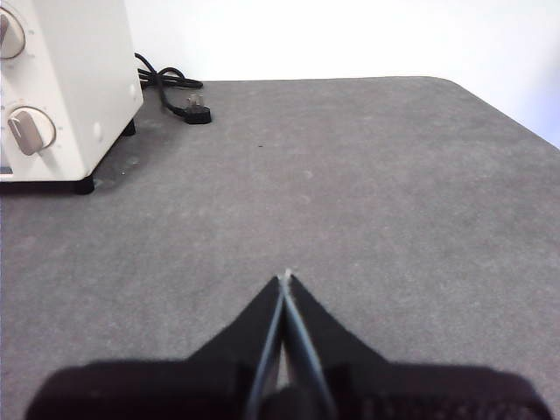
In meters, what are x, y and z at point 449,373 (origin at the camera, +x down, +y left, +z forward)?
(0.024, -0.023, 0.057)

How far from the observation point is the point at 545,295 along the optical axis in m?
0.296

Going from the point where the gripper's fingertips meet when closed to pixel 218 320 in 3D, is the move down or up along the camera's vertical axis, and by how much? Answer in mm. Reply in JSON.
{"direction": "down", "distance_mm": 50}

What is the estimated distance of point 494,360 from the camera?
24.8 centimetres

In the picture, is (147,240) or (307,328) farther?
(147,240)

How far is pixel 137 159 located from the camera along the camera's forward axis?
1.511 ft

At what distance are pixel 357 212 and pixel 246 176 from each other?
0.131m

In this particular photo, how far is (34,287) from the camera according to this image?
0.945ft

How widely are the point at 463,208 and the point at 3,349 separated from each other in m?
0.389

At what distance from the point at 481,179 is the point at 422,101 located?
265mm

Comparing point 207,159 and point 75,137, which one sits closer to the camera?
point 75,137

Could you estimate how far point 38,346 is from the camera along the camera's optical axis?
247 millimetres

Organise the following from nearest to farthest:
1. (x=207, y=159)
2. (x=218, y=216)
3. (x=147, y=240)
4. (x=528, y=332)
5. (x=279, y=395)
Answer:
(x=279, y=395) < (x=528, y=332) < (x=147, y=240) < (x=218, y=216) < (x=207, y=159)

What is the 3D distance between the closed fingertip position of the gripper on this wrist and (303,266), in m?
0.183

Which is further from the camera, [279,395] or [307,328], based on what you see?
[279,395]

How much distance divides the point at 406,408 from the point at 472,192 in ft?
1.334

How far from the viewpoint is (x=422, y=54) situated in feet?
2.410

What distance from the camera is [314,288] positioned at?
0.295 m

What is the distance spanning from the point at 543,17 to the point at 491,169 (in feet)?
1.455

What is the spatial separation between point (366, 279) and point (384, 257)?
0.106ft

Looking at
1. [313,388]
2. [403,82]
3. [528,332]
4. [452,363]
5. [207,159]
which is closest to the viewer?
[313,388]

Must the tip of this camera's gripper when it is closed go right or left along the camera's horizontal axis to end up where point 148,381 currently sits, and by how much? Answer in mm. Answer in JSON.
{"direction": "left", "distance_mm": 19}

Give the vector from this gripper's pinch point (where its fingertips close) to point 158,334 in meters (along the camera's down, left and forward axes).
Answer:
(0.056, 0.083, 0.123)

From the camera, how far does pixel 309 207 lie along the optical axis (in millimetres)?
385

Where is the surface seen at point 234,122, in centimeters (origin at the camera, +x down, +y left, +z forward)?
(-12.5, 7.6, 56.7)

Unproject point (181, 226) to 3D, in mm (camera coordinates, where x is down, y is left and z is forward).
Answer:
(16, 95, 355)

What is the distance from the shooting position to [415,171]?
17.76 inches
